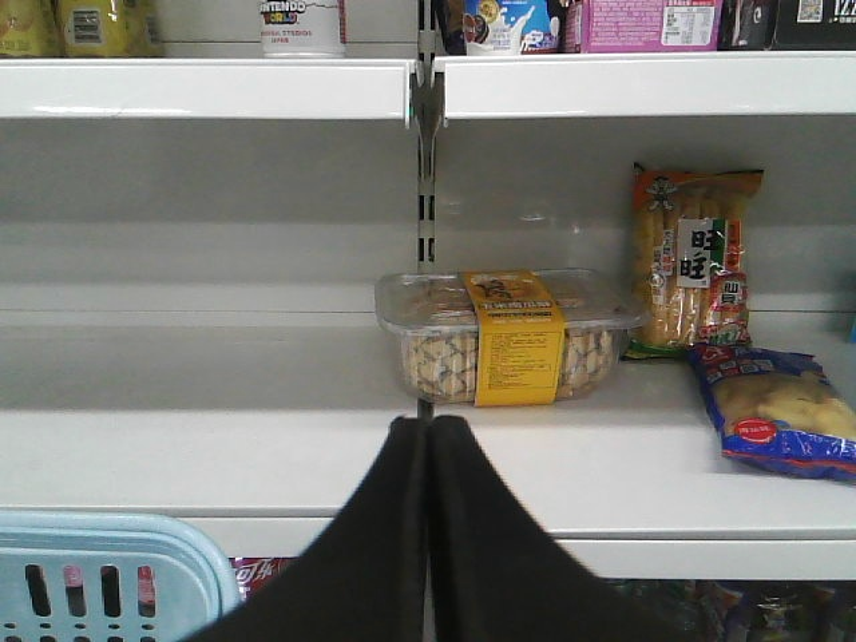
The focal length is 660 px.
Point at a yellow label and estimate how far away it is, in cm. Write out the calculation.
Pixel: (522, 321)
Opposite edges: (479, 341), (563, 332)
Apparent size = sqrt((563 - 479)^2 + (341 - 332)^2) = 84 px
Actual size ≈ 7.1 cm
Depth = focal length * actual size / apparent size = 660 * 7.1 / 84 = 55.8 cm
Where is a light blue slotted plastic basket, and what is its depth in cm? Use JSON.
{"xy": [104, 547], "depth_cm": 30.9}
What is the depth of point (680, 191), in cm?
67.6
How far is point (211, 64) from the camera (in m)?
0.361
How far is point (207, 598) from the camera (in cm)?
30.1
